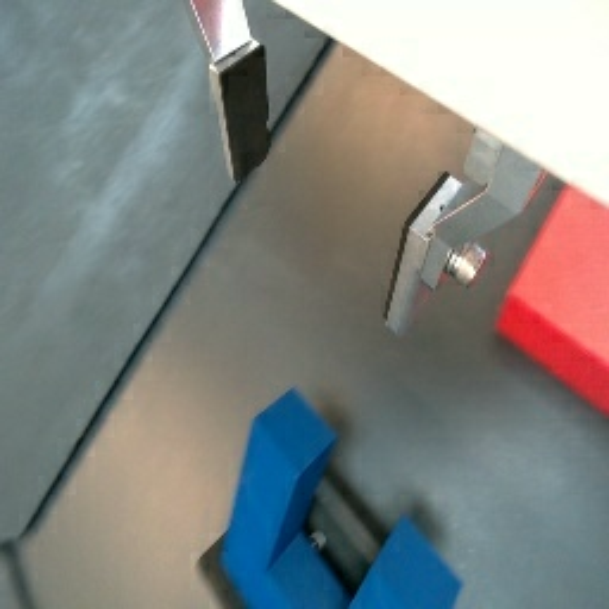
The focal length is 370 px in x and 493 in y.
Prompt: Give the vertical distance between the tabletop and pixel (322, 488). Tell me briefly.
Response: Pixel (322, 488) is 49 millimeters above the tabletop.

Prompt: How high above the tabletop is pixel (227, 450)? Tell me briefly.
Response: Pixel (227, 450) is 0 millimeters above the tabletop.

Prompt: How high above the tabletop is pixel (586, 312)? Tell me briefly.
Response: Measured up from the tabletop, pixel (586, 312) is at 53 millimeters.

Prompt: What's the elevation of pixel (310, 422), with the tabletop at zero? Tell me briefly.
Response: Measured up from the tabletop, pixel (310, 422) is at 75 millimeters.

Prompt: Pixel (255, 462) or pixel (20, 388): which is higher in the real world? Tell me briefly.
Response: The one that's higher is pixel (255, 462).

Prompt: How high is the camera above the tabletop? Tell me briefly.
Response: The lens's height over the tabletop is 257 millimeters.

